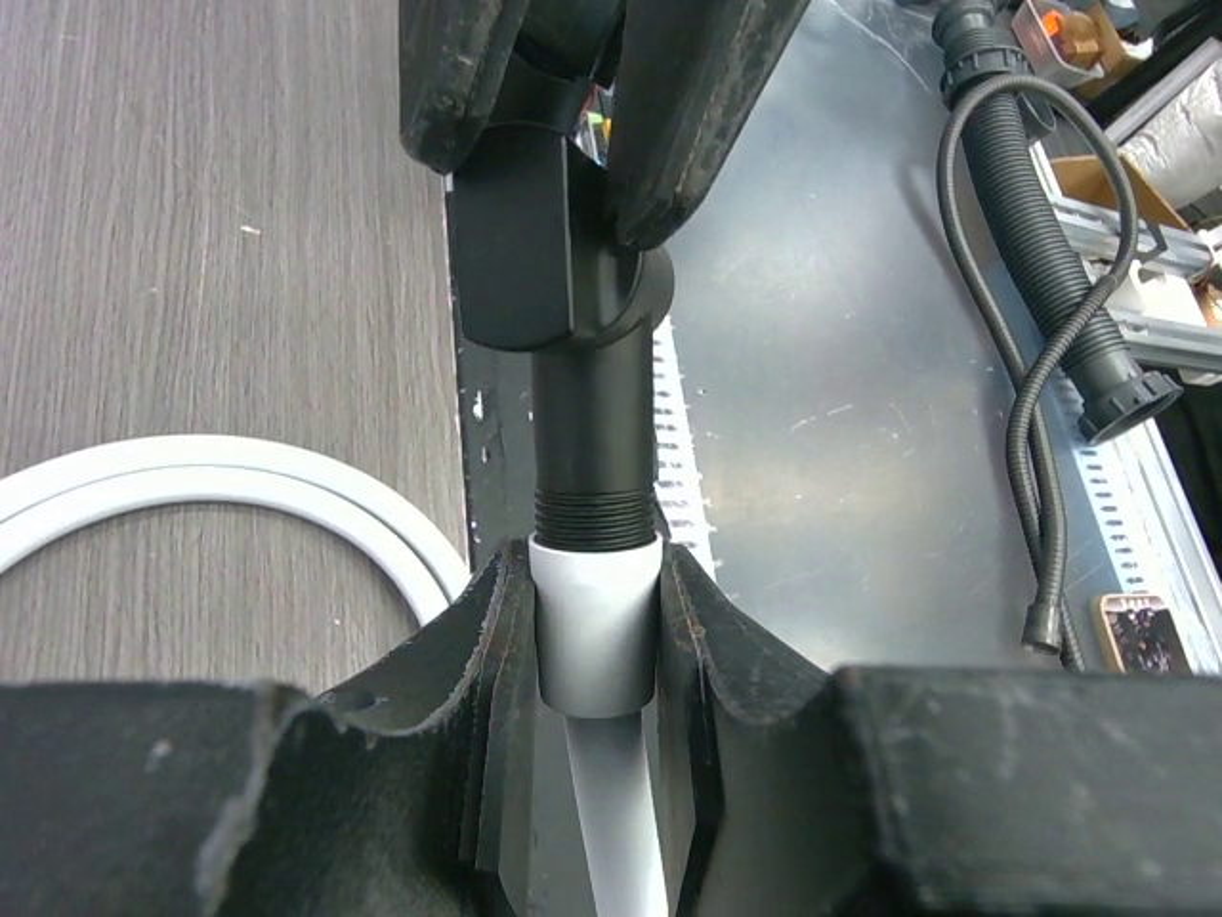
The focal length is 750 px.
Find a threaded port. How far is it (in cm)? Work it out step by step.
Location: (569, 520)
Endpoints: (537, 521), (653, 521)
Apparent size = 653 - 537 = 116 px
Actual size ≈ 1.9 cm
Depth = focal length × actual size / apparent size = 750 × 1.9 / 116 = 12.3 cm
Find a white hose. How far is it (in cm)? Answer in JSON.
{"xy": [83, 488], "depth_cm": 27.8}
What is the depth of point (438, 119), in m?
0.075
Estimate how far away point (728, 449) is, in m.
0.424
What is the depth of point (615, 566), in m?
0.116
